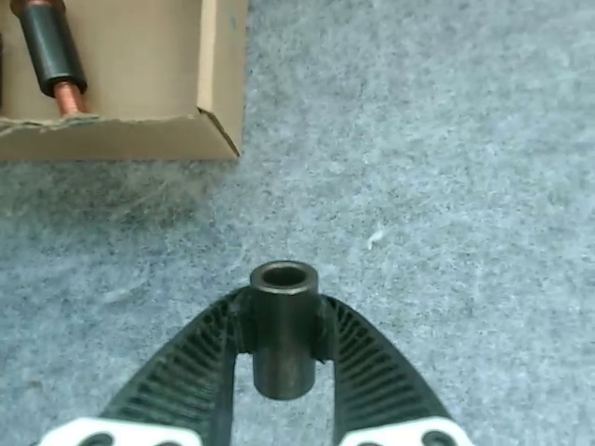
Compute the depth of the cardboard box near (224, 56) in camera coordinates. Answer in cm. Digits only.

15.0

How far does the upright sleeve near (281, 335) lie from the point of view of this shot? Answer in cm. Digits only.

11.2

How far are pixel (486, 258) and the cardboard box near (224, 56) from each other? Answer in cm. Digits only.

13.1

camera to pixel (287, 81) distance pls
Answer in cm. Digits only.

18.9

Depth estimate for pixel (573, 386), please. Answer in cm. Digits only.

16.8

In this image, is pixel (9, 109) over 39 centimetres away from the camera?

Nope.

